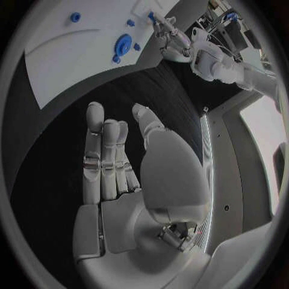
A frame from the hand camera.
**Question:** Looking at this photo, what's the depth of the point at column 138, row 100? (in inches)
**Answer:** 38.0

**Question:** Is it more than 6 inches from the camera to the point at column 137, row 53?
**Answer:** yep

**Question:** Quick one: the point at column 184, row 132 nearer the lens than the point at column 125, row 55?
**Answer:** nope

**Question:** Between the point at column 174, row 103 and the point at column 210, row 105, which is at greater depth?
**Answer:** point at column 210, row 105

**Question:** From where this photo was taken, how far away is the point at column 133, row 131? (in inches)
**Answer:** 31.6

